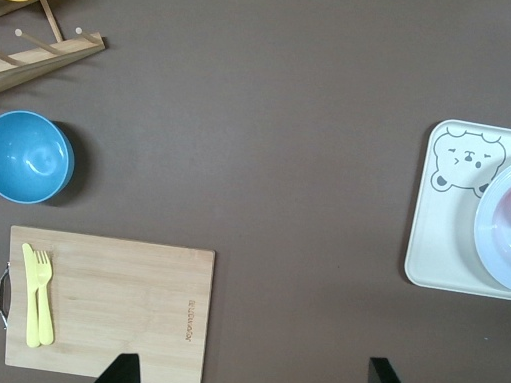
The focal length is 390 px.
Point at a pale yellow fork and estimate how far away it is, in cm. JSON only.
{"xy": [46, 328], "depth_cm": 63.3}
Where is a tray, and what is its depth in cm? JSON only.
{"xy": [443, 262], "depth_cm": 62.8}
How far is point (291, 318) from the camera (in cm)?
64.5
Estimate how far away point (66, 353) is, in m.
0.645
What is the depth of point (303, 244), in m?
0.631
